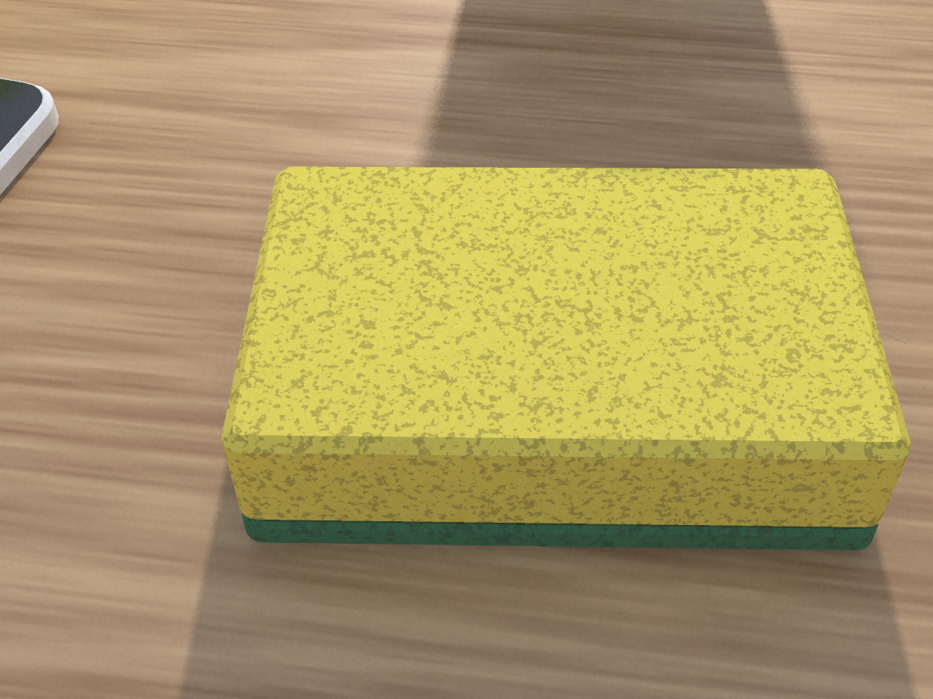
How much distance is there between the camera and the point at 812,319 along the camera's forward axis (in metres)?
0.20

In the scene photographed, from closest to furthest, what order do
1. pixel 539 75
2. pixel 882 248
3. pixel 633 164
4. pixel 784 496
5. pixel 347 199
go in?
1. pixel 784 496
2. pixel 347 199
3. pixel 882 248
4. pixel 633 164
5. pixel 539 75

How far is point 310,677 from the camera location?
0.19 metres

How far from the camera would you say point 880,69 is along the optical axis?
0.30 meters

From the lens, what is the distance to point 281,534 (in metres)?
0.20

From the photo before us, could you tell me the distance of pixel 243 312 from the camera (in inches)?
9.66

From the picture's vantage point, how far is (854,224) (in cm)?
26.1

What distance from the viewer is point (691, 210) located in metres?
0.22

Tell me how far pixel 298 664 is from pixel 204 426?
2.14 inches

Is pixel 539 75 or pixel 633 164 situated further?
pixel 539 75

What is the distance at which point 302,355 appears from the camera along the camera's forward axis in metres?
0.20

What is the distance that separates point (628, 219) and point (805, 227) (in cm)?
3.2

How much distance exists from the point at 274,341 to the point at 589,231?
0.06 meters

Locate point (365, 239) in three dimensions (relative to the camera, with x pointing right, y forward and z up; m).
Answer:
(-0.019, 0.218, 0.020)

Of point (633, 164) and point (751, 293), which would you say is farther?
point (633, 164)

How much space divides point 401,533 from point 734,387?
0.200 feet

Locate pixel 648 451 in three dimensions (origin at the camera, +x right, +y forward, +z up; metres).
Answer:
(0.028, 0.186, -0.016)

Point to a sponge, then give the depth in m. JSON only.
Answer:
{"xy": [561, 362], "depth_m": 0.197}
